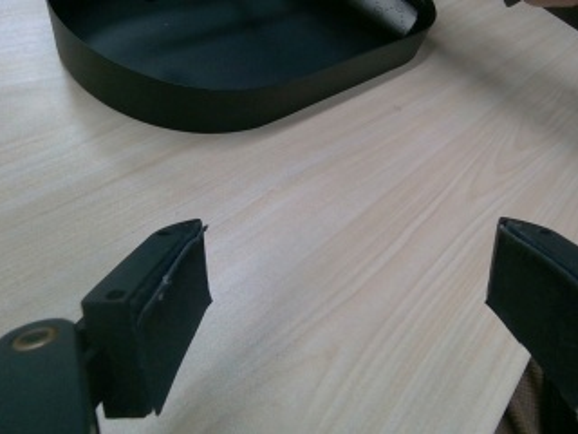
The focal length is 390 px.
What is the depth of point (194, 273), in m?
0.089
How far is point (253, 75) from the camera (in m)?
0.250
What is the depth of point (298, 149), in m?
0.225
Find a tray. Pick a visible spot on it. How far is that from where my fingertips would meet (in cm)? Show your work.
Where the fingertips would meet: pixel (344, 243), depth ≈ 11.4 cm
Tray: pixel (199, 66), depth ≈ 23.9 cm
Forward = object depth - fingertip depth = 23.9 - 11.4 = 12.5 cm
Right of the fingertips ≈ -7.8 cm
Down from the fingertips ≈ -10.0 cm
Total distance = √(forward² + right² + down²) = √(12.5² + (-7.8)² + (-10.0)²) = 17.8 cm
